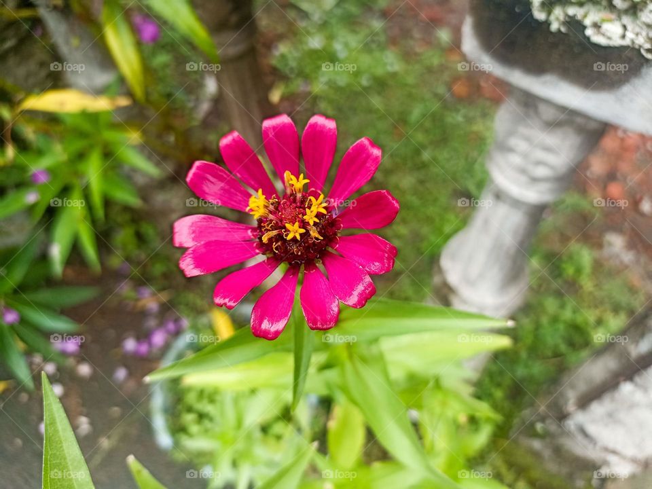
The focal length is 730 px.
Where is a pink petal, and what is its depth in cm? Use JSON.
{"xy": [208, 230], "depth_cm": 19.6}
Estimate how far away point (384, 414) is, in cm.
20.4
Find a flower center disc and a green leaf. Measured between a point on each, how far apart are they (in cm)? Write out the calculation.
Flower center disc: at (295, 223), depth ≈ 20.1 cm
Green leaf: at (405, 320), depth ≈ 19.2 cm
Gap in the image plane ≈ 3.9 cm
Depth gap = 20.1 - 19.2 = 0.9 cm
Straight-line distance = √(gap in the image plane² + depth gap²) = √(3.9² + 0.9²) = 4.0 cm
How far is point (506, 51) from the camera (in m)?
0.191
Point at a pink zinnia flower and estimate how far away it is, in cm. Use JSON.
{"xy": [291, 224], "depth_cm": 20.1}
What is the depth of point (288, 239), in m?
0.201
